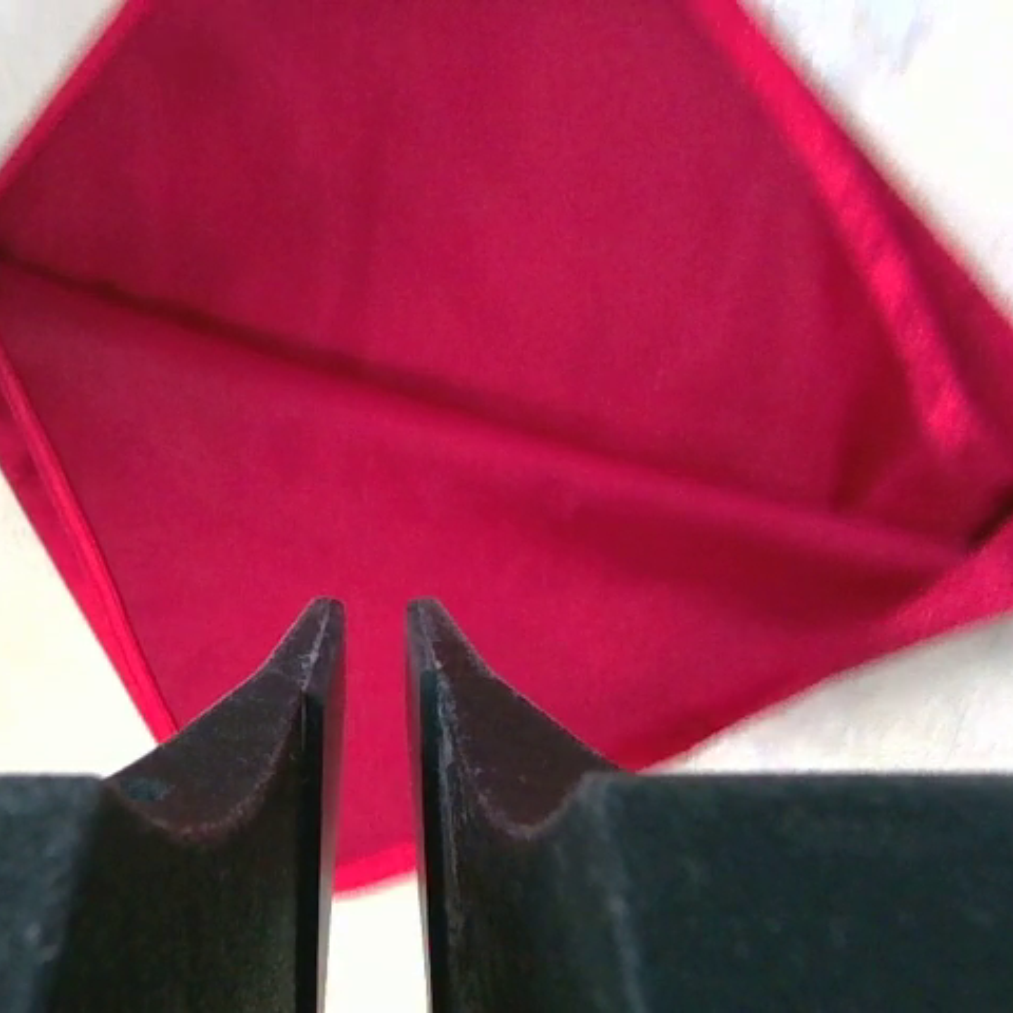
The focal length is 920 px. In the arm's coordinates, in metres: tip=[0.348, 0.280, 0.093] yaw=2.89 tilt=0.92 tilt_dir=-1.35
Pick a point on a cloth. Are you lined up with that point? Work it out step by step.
Cloth: at (473, 315)
Going straight down, the gripper lands at: (543, 557)
Offset right in the picture ≈ -0.018 m
Offset up in the picture ≈ 0.056 m
Picture right, in the arm's axes = (cos(yaw), sin(yaw)) = (cos(2.89), sin(2.89)) = (-0.969, 0.249)
Picture up, in the arm's axes = (-sin(yaw), cos(yaw)) = (-0.249, -0.969)
Move = offset right × picture right + offset up × picture up = -0.018 × (-0.969, 0.249) + 0.056 × (-0.249, -0.969) = (0.003, -0.059) m
Target = tip + move = (0.348, 0.280) + (0.003, -0.059) = (0.351, 0.221) m
Length of the move = √(0.003² + (-0.059)²) = 0.059 m
Lined up (within 0.02 m)? 0.059 ≥ 0.02, so no
